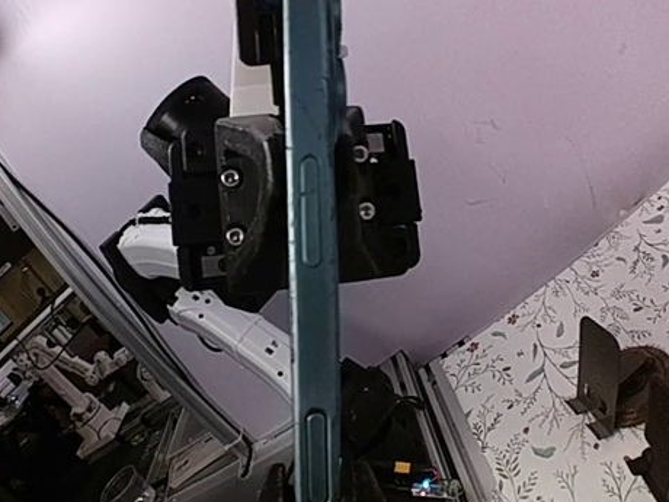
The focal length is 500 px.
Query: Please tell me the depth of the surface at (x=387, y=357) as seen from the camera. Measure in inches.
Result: 29.0 inches.
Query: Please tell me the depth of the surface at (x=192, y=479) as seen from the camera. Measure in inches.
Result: 30.8 inches.
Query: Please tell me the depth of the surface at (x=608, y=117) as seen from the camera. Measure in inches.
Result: 25.2 inches.
